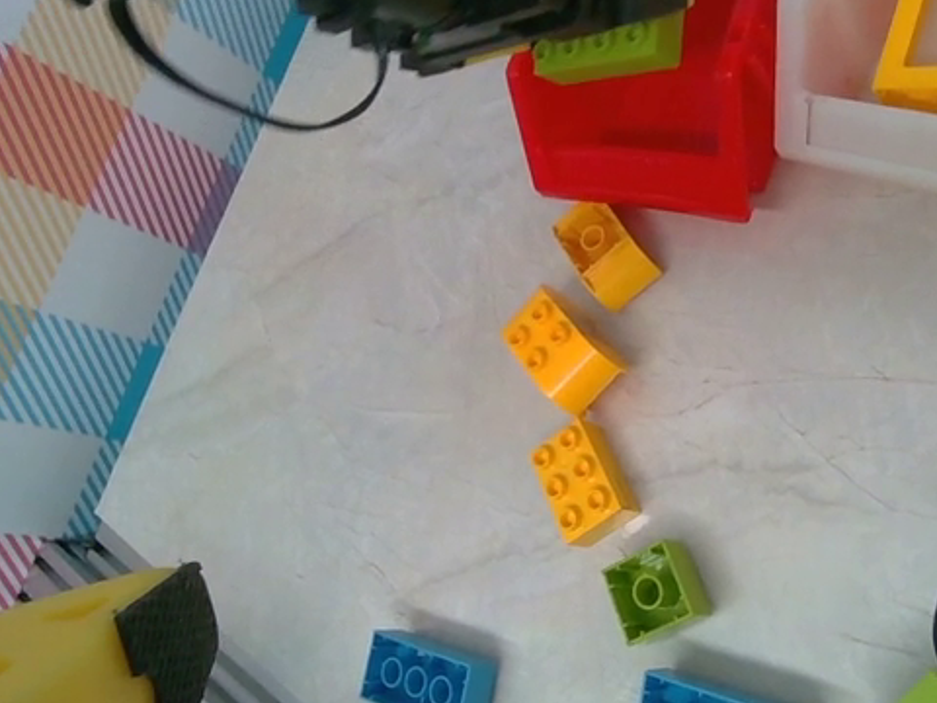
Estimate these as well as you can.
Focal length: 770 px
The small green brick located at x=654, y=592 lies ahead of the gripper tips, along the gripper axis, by 17 cm.
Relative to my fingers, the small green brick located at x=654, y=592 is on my right.
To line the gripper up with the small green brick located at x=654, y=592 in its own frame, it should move 4 cm to the right and 17 cm down.
